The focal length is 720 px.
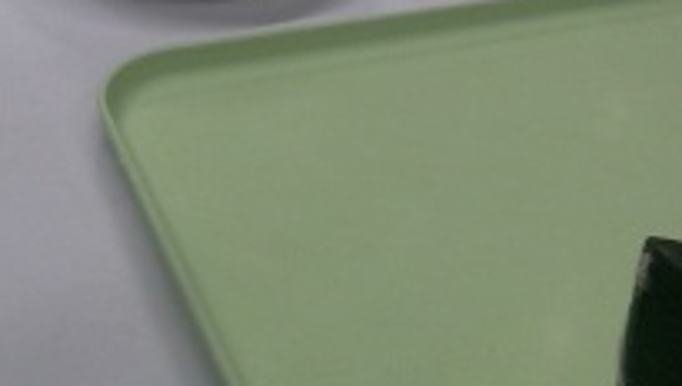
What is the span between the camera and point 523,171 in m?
0.277

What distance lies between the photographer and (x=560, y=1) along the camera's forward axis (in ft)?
1.209

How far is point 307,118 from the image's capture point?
27.5cm

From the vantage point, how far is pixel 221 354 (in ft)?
0.588

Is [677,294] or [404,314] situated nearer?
[677,294]

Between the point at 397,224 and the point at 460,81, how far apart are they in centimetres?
9.4

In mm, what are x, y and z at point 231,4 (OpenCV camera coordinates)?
(-51, -87, 334)

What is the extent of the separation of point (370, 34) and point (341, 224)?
11.2cm

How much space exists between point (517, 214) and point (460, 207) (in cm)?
2.0

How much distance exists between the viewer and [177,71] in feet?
0.903

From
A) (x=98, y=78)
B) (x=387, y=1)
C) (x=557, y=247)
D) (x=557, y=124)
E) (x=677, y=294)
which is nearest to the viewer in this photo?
(x=677, y=294)

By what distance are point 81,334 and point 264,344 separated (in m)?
0.050

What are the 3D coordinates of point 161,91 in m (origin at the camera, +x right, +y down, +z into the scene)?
(-0.068, -0.039, 0.269)

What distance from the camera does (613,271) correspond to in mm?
248

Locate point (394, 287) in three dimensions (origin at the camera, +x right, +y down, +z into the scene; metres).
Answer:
(0.015, 0.029, 0.223)

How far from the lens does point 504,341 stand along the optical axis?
8.56 inches

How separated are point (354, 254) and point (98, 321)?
3.21 inches

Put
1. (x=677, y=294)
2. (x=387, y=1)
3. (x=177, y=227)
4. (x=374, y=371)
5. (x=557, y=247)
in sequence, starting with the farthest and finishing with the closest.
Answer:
(x=387, y=1) → (x=557, y=247) → (x=177, y=227) → (x=374, y=371) → (x=677, y=294)

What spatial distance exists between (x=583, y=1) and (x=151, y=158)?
0.238 m

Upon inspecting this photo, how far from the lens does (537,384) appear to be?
20.8cm

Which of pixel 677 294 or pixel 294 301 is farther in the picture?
pixel 294 301

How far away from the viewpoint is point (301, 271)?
8.63 inches

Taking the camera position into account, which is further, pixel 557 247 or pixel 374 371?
pixel 557 247
